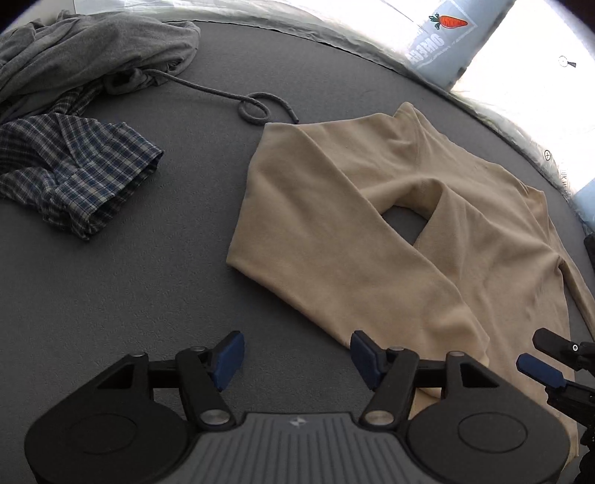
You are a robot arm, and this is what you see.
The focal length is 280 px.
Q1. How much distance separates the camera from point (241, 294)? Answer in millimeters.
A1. It's 172 mm away.

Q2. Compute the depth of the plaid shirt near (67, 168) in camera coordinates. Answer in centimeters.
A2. Looks like 15.0 cm.

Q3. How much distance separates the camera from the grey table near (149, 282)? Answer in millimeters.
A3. The depth is 159 mm.

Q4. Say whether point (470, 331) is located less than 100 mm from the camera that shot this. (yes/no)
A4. no

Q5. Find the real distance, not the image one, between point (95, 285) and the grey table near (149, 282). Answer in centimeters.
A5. About 4.0 cm.

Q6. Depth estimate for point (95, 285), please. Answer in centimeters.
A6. Point (95, 285) sits about 14.7 cm away.

